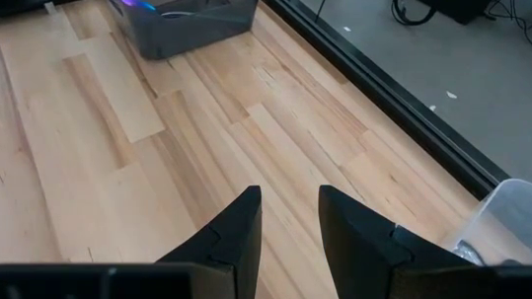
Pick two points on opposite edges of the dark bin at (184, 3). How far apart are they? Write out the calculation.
Actual span ≈ 19.1 cm
Edge pixels: (113, 10), (254, 10)
Span in pixels = 254 - 113 = 141 px
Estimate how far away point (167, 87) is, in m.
0.411
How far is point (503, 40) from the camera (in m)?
2.011
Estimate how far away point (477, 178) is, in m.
0.350
